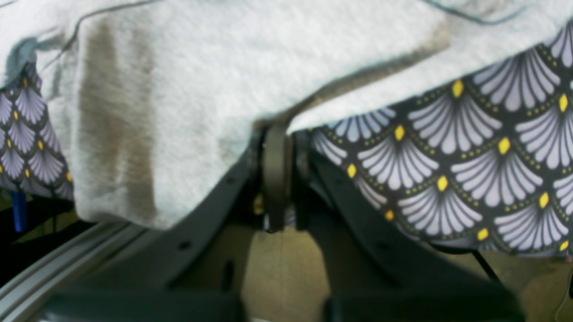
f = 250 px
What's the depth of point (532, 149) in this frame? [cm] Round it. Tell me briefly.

The distance between the lens and point (532, 149) is 9 cm.

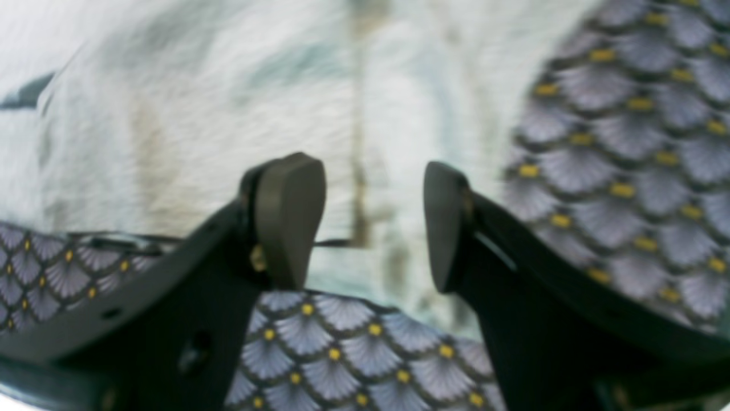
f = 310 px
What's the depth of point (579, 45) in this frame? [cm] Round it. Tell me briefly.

The distance between the lens and point (579, 45) is 14 cm.

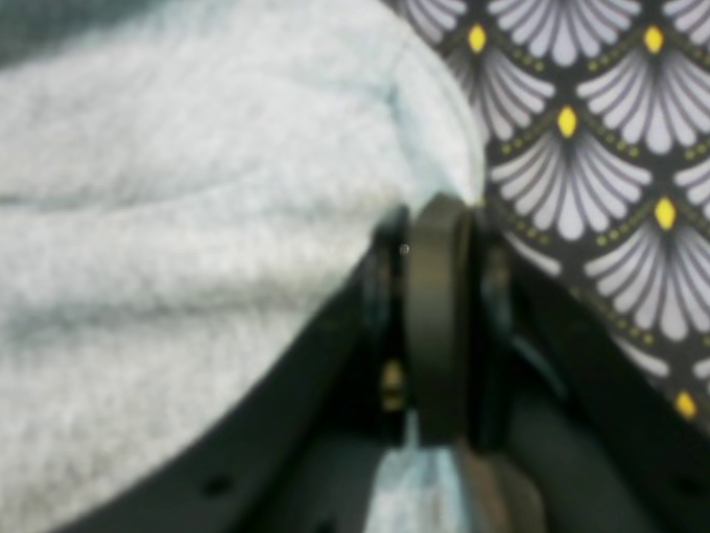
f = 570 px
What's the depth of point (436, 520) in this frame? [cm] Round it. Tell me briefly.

The distance between the lens and point (436, 520) is 9 cm.

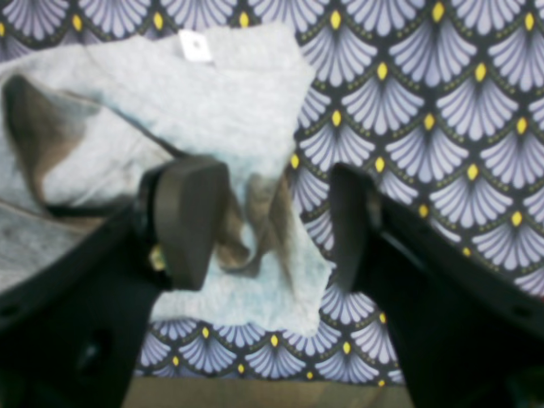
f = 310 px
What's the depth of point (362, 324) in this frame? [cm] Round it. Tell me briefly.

The distance between the lens and point (362, 324) is 16 cm.

